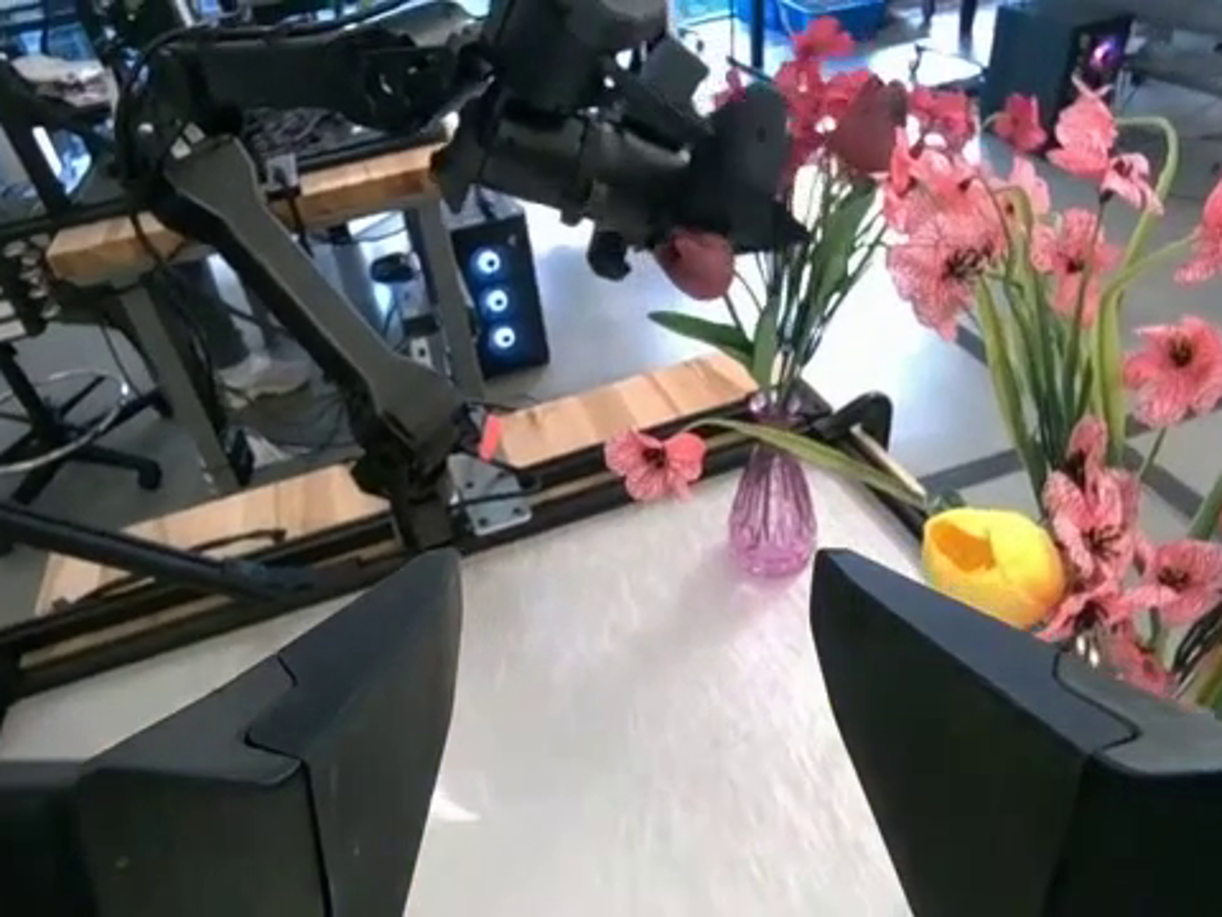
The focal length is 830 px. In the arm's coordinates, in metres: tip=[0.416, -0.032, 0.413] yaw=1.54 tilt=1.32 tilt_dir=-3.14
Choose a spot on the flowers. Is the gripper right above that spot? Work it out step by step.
Flowers: pixel (1093, 383)
Where the gripper would land: below the image
Error right in the image ≈ 0.142 m
Error up in the image ≈ 0.145 m
Image right, in the arm's axes = (cos(yaw), sin(yaw)) = (cos(1.54), sin(1.54)) = (0.031, 1.000)
Image up, in the arm's axes = (-sin(yaw), cos(yaw)) = (-1.000, 0.031)
Move = error right × image right + error up × image up = 0.142 × (0.031, 1.000) + 0.145 × (-1.000, 0.031) = (-0.141, 0.146) m
New position = tip + move = (0.416, -0.032) + (-0.141, 0.146) = (0.275, 0.114) m
Length of the move = √((-0.141)² + 0.146²) = 0.203 m
Lined up (within 0.02 m)? 0.203 ≥ 0.02, so no
